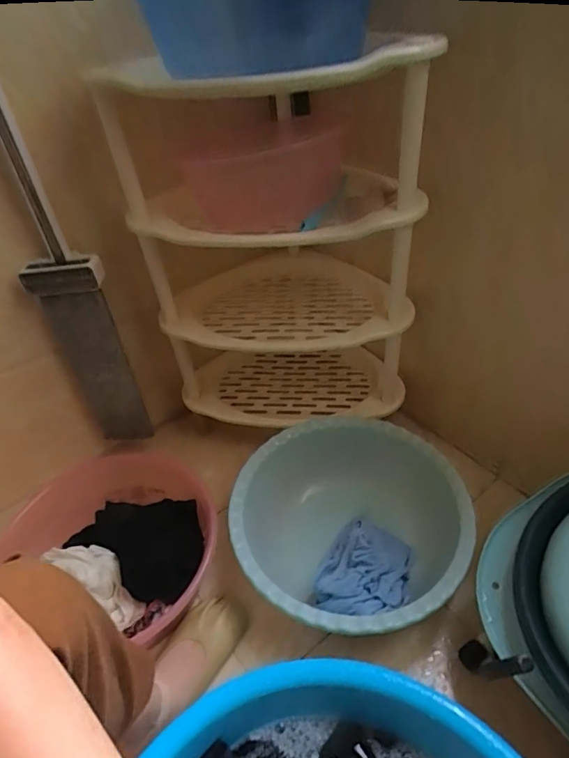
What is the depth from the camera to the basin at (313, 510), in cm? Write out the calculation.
Opposite edges: (228, 526), (476, 526)
Real span across the line of sight: about 41.6 cm
Span in pixels = 476 - 228 = 248 px
Focal length: about 460 px
Distance = focal length * real span / span in pixels = 460 * 41.6 / 248 = 77.2 cm
